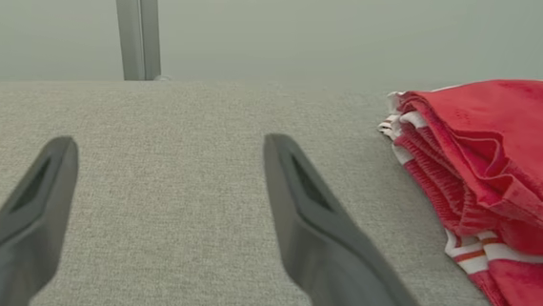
**The spot at (258,214) is less than 20 cm from camera, true? Yes or no?**
No.

**Who is nearer to the camera, the spot at (85,1) or the spot at (109,134)? Tell me briefly.**
Going with the spot at (109,134).

**Which object has the greater depth, the spot at (379,124) or the spot at (230,13)? Tell me briefly.**
The spot at (230,13), I'd say.

**The spot at (80,125) or the spot at (90,76): which one is nearer the camera? Tell me briefly.**
Looks like the spot at (80,125).

**Based on this photo, what's the distance between the spot at (258,214) and the spot at (85,1)? Round it. Tell me briefly.**
Looks like 60 cm.

